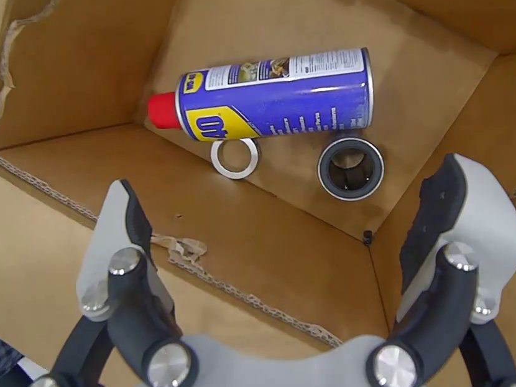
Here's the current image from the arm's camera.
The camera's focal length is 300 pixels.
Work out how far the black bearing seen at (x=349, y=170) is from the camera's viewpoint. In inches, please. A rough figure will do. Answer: 10 in
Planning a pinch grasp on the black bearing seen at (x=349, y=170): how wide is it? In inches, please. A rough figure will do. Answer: 2 in
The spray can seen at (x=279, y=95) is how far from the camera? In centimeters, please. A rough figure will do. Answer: 23 cm
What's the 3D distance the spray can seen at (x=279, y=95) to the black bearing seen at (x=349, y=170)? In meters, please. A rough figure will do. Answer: 0.09 m
